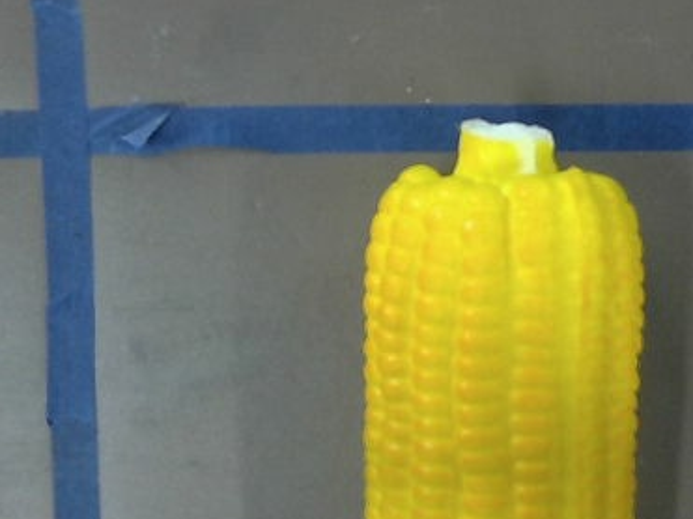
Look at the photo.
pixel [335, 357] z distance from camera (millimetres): 188
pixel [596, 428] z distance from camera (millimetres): 147
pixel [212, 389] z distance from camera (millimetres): 191
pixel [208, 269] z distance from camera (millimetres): 188
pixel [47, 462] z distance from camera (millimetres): 196
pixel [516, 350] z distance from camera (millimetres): 143
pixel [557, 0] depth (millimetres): 175
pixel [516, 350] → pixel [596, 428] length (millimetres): 21
